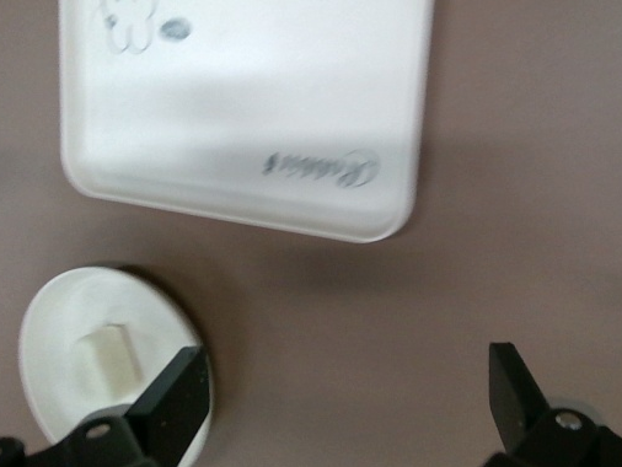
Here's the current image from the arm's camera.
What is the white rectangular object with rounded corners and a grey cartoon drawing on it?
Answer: It looks like a shallow white plastic tray.
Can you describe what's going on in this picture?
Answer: The camera looks down on a plain brownish surface with a white tray at the top and a round white item at the lower left. The round item has a pale, blocky piece in its middle. Black gripper fingers reach in from the bottom corners.
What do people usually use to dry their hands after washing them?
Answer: A towel
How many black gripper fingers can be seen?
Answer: Two
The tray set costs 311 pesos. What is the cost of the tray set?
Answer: 311 pesos
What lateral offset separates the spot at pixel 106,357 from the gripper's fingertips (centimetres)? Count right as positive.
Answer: -21.8
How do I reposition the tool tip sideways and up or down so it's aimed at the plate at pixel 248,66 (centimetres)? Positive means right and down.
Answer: -8.3, -11.9
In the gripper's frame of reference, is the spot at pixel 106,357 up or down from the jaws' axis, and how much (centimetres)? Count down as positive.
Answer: 11.7
